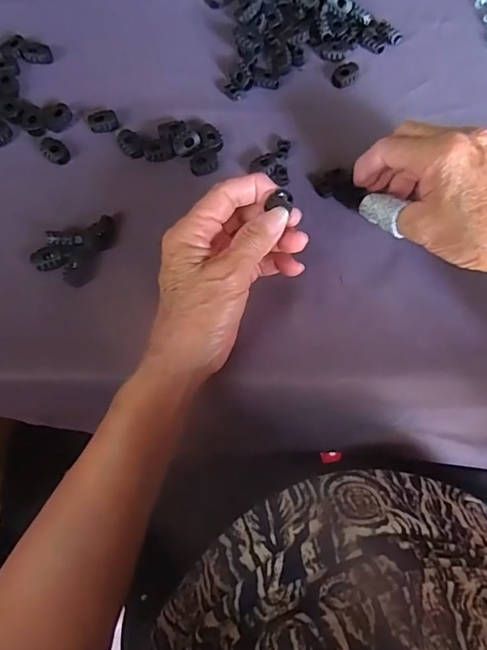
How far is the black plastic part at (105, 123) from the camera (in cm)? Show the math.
Edges: (87, 121), (118, 121)
True span ≈ 2.5 cm
Span in the image = 118 − 87 = 31 px
Focal length ≈ 460 px
Distance from the camera = focal length × true span ÷ span in the image = 460 × 2.5 ÷ 31 = 37.1 cm
